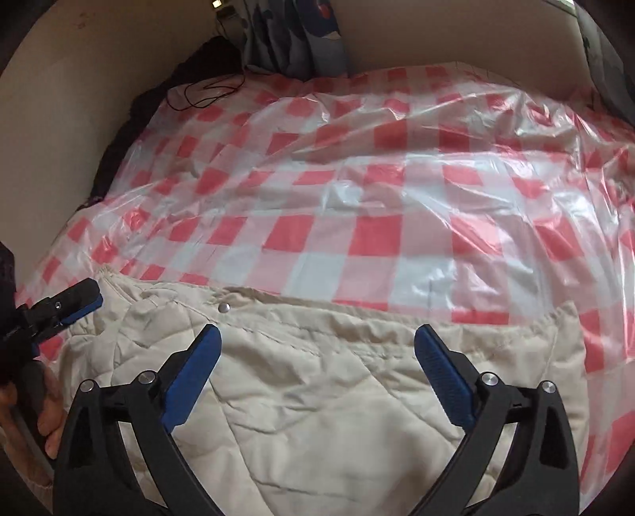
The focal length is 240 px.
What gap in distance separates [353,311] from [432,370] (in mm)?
89

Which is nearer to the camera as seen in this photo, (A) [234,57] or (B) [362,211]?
(B) [362,211]

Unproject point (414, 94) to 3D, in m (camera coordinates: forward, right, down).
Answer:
(0.412, 0.211, -0.353)

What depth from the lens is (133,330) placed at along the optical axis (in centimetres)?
21.3

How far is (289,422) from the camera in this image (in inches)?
5.44

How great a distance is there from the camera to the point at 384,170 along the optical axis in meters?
0.31

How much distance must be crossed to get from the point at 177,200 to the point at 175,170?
13.1 centimetres

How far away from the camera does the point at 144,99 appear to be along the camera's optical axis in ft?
1.60

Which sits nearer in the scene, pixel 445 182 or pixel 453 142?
pixel 445 182

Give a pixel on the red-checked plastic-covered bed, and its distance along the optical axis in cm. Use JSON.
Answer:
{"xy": [377, 238], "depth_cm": 23.6}

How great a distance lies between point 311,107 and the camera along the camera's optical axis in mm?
465

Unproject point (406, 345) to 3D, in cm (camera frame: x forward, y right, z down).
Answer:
(15.1, 6.1, 6.0)

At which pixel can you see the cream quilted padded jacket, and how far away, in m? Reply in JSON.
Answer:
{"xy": [337, 397], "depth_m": 0.142}

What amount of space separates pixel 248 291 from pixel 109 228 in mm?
418

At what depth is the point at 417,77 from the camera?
45.9 cm

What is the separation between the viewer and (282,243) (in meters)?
0.27

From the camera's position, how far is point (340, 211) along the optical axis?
282 millimetres

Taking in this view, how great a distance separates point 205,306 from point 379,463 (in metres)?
0.21

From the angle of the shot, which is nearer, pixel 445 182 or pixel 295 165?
pixel 445 182
